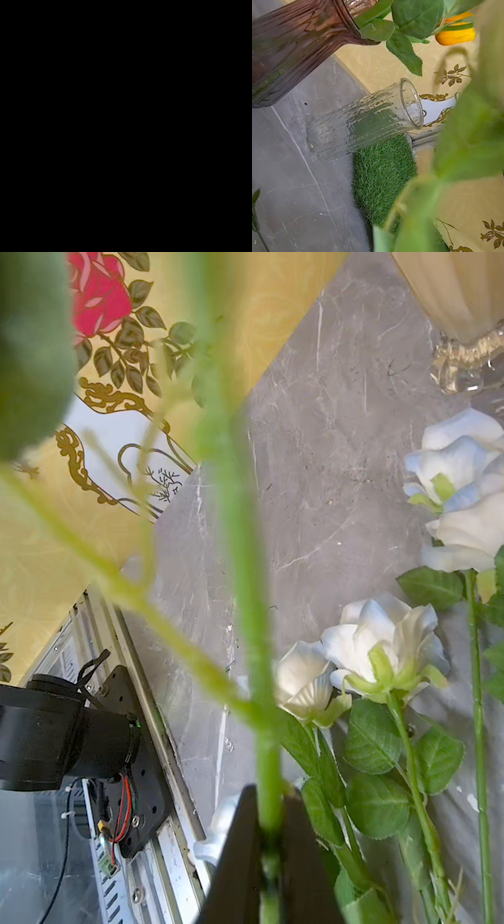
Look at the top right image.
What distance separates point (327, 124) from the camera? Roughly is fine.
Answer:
about 47cm
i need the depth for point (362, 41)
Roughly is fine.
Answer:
about 31cm
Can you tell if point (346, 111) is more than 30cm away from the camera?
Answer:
yes
